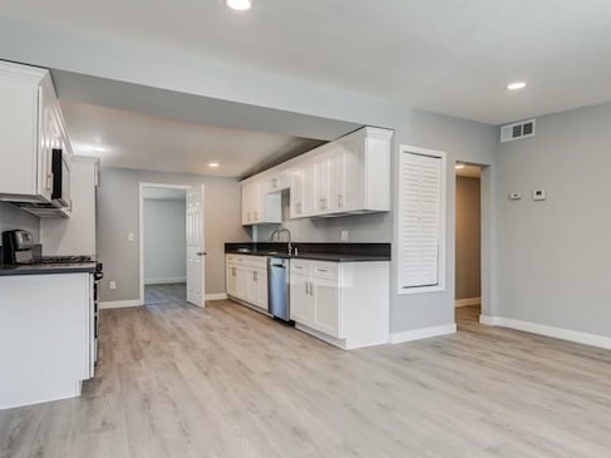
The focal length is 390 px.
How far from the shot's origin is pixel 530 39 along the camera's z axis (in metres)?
2.71

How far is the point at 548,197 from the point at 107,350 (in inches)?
198

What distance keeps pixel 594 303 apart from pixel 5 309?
5.18m

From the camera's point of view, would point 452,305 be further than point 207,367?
Yes

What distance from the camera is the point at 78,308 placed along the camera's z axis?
2.63 metres

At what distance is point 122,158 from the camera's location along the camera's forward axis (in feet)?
19.1

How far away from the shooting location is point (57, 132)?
10.3ft

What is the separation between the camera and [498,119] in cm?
460

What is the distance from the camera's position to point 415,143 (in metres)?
4.22

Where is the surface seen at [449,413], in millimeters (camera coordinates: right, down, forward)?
(907, 1159, 2405)

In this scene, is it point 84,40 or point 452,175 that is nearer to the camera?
point 84,40

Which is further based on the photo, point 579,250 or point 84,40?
point 579,250

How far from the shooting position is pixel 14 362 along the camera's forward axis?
246 cm

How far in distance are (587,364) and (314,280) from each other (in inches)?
103

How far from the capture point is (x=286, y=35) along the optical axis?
8.68ft

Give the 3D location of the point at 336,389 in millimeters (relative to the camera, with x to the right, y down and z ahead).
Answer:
(229, 1172, 2790)

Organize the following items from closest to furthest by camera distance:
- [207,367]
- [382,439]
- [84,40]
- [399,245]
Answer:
[382,439], [84,40], [207,367], [399,245]

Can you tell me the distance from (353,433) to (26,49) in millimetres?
3100

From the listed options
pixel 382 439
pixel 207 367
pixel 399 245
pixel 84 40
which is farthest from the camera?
pixel 399 245

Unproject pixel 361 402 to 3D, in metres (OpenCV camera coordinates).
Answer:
(0.38, 1.17, 2.58)

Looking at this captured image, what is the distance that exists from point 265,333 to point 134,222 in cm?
348

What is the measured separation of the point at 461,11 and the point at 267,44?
128 centimetres

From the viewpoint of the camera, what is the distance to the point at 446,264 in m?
4.42
